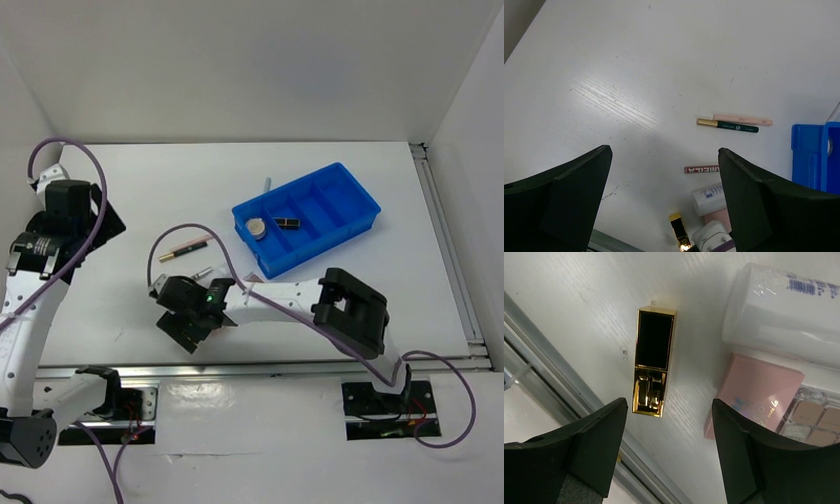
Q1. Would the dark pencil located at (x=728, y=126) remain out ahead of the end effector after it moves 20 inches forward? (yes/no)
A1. no

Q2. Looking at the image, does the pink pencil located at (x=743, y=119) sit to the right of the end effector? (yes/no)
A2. yes

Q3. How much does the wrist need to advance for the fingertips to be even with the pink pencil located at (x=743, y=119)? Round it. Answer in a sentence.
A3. Measured along the approach axis, the fingertips are short of the pink pencil located at (x=743, y=119) by 8 inches.

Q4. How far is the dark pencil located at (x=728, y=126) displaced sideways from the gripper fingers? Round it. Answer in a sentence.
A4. Measured left/right from the fingertips, the dark pencil located at (x=728, y=126) sits 5 inches to the right.

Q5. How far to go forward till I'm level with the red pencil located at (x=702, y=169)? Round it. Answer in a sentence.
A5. Depth-wise, along the approach, the red pencil located at (x=702, y=169) lies in front of the fingers by 4 inches.

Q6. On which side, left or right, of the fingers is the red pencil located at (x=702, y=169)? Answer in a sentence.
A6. In this image, the red pencil located at (x=702, y=169) sits on the gripper's right.

